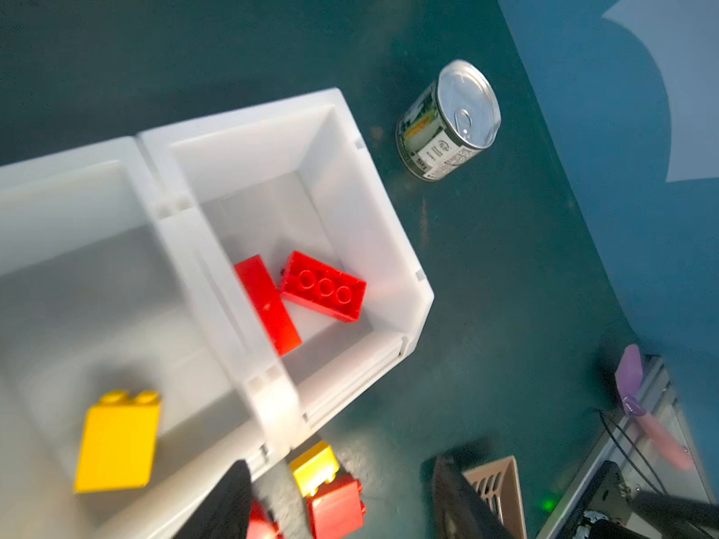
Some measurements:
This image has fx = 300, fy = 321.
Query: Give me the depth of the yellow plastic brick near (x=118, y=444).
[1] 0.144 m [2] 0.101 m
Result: [1] 0.144 m
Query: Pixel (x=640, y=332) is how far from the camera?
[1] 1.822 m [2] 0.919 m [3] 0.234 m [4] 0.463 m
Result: [4] 0.463 m
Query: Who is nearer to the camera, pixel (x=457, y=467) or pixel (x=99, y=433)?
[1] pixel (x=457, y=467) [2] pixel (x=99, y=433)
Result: [2] pixel (x=99, y=433)
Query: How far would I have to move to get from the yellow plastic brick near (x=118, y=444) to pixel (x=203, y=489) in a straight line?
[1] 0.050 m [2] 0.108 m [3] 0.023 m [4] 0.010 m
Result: [1] 0.050 m
